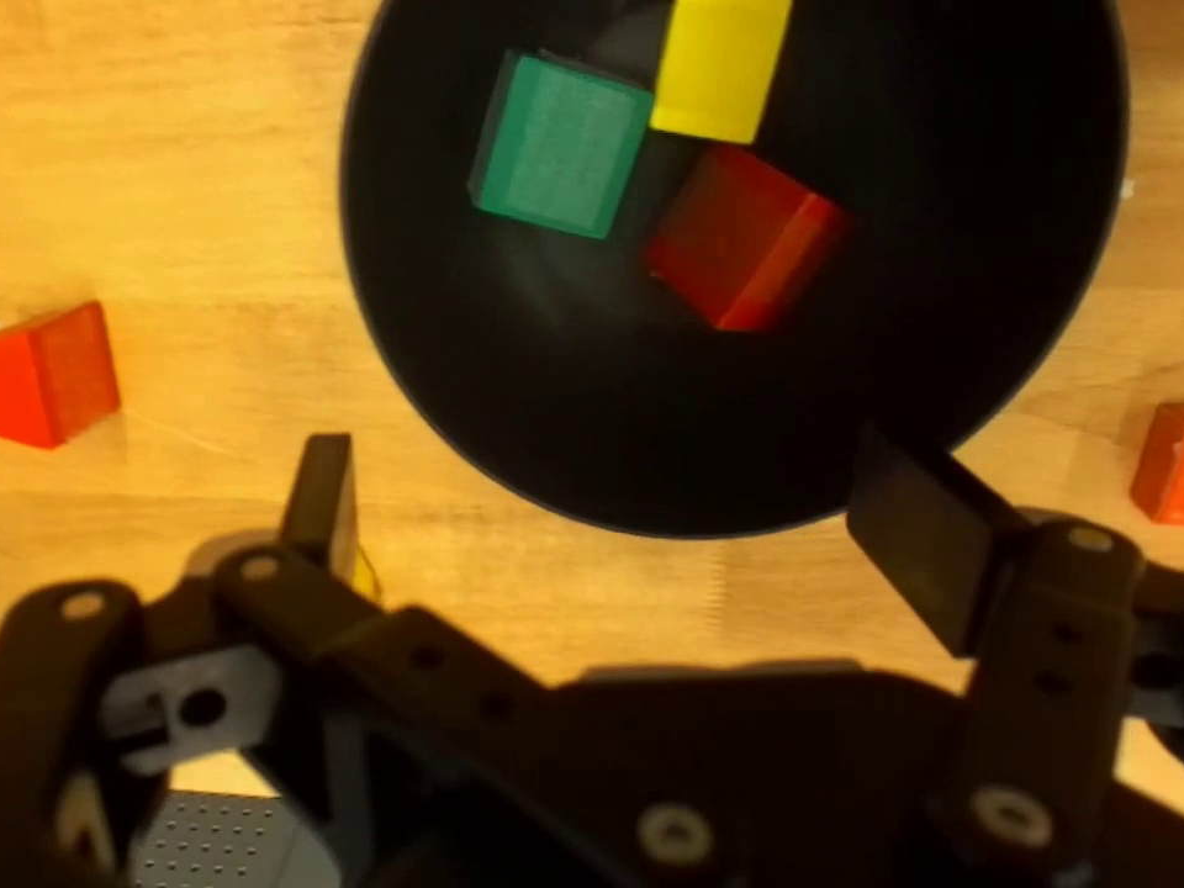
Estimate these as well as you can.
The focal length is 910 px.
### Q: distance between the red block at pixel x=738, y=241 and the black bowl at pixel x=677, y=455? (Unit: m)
0.061m.

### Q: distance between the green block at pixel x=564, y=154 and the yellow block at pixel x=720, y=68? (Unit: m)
0.044m.

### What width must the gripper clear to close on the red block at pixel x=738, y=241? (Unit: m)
0.044m.

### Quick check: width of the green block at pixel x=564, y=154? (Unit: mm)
41mm.

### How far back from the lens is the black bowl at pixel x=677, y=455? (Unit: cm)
25.3cm.

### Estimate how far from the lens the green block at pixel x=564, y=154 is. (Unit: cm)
24.1cm.

